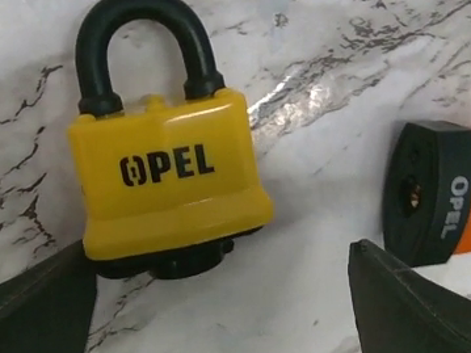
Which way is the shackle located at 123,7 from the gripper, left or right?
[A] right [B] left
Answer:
[B]
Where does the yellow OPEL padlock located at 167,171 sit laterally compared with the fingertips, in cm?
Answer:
1.2 cm to the left
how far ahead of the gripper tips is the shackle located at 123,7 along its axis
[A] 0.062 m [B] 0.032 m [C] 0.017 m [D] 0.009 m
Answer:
[B]
